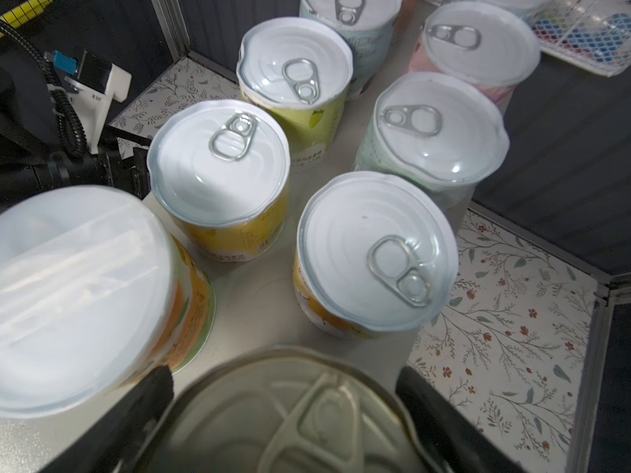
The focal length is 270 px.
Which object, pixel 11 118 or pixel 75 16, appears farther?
pixel 75 16

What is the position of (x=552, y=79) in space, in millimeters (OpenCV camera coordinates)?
(338, -212, 423)

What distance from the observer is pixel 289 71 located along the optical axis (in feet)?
0.517

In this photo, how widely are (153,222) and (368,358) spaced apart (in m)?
0.140

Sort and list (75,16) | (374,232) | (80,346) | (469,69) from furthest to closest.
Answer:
(75,16)
(469,69)
(374,232)
(80,346)

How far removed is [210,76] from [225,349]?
2.427ft

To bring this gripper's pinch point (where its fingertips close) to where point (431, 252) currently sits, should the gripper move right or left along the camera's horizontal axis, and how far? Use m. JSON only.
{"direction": "right", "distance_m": 0.065}

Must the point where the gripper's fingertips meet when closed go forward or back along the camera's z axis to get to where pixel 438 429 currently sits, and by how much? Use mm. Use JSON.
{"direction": "back", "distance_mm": 18}

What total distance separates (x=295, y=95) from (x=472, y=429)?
0.154 metres

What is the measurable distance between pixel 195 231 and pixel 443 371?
0.532 meters

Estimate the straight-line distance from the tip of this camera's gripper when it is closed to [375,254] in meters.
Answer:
0.064

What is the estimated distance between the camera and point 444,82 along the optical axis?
0.557ft

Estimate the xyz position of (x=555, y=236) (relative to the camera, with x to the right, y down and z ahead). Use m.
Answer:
(0.508, -0.002, 0.637)

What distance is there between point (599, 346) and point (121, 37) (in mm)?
1181

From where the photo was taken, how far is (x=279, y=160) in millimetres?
137

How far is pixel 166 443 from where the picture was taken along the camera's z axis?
5.4cm

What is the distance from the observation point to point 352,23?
0.589ft

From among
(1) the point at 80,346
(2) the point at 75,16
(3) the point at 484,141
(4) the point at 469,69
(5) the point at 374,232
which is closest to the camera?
(1) the point at 80,346

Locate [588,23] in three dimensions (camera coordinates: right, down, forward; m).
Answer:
(0.251, -0.186, 0.276)

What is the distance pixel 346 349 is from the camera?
0.550 ft

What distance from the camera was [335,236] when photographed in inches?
4.97

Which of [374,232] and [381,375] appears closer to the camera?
[374,232]

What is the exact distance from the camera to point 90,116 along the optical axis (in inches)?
9.65

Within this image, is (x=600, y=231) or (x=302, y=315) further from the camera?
(x=600, y=231)

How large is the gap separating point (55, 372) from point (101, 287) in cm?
2.6

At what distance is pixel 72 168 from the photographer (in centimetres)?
23.9

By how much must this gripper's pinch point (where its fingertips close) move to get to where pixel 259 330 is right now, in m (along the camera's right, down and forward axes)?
(-0.024, 0.007, 0.070)
